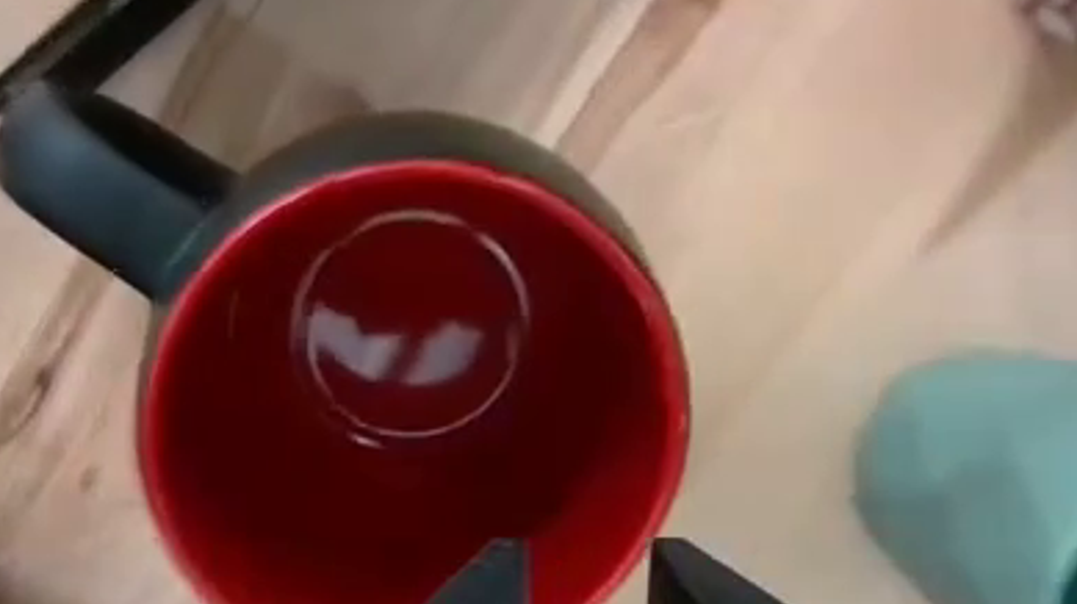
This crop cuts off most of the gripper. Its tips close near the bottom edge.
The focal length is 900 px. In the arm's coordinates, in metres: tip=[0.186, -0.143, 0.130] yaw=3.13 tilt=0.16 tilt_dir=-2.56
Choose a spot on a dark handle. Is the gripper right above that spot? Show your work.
Dark handle: pixel (81, 167)
Spot straight below the gripper: (496, 377)
Gap right in the picture: about -0.072 m
Gap up in the picture: about 0.050 m
Picture right, in the arm's axes = (cos(yaw), sin(yaw)) = (cos(3.13), sin(3.13)) = (-1.000, 0.012)
Picture up, in the arm's axes = (-sin(yaw), cos(yaw)) = (-0.012, -1.000)
Move = gap right * picture right + gap up * picture up = -0.072 * (-1.000, 0.012) + 0.050 * (-0.012, -1.000) = (0.071, -0.051) m
Target = tip + move = (0.186, -0.143) + (0.071, -0.051) = (0.257, -0.194) m
Distance to move = sqrt(0.071^2 + (-0.051)^2) = 0.087 m
Lined up (within 0.02 m)? 0.087 >= 0.02, so no
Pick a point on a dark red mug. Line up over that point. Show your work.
Dark red mug: pixel (416, 403)
Spot straight below the gripper: (496, 377)
Gap right in the picture: about -0.020 m
Gap up in the picture: about -0.006 m
Picture right, in the arm's axes = (cos(yaw), sin(yaw)) = (cos(3.13), sin(3.13)) = (-1.000, 0.012)
Picture up, in the arm's axes = (-sin(yaw), cos(yaw)) = (-0.012, -1.000)
Move = gap right * picture right + gap up * picture up = -0.020 * (-1.000, 0.012) + (-0.006) * (-0.012, -1.000) = (0.020, 0.006) m
Target = tip + move = (0.186, -0.143) + (0.020, 0.006) = (0.206, -0.137) m
Distance to move = sqrt(0.020^2 + 0.006^2) = 0.021 m
Lined up to begin with (within 0.02 m)? 0.021 >= 0.02, so no
